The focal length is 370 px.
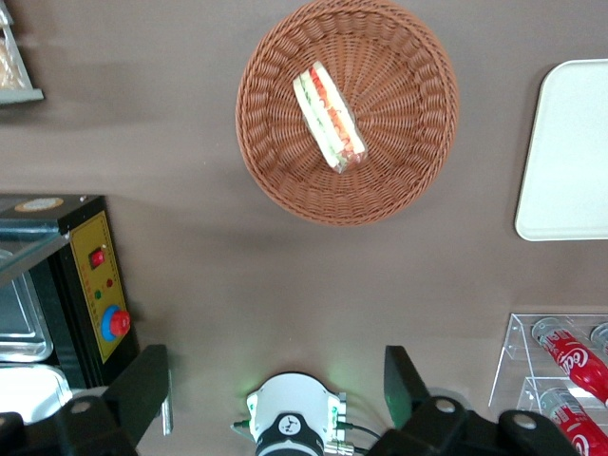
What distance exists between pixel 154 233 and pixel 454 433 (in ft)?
1.989

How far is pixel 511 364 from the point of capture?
2.295 feet

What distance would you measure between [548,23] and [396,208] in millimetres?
310

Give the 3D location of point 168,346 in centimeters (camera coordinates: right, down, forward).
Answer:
(-26.8, 22.0, 71.3)

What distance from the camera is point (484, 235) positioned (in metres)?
0.602

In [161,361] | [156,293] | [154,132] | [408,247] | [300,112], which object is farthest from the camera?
[156,293]

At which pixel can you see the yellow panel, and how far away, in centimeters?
(91, 295), 55.9 centimeters

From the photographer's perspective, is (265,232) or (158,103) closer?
(158,103)

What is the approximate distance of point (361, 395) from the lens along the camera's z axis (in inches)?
29.34

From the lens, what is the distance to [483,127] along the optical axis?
1.759 feet

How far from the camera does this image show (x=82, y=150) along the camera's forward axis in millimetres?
569

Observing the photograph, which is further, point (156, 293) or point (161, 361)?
point (156, 293)

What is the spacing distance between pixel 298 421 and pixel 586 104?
0.661 m

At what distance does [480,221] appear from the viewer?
0.593 m

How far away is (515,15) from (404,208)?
0.945 feet

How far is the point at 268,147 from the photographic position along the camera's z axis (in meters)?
0.542

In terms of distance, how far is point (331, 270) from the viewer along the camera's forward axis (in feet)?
2.086

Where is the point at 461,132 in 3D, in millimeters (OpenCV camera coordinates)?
(228, -148, 540)
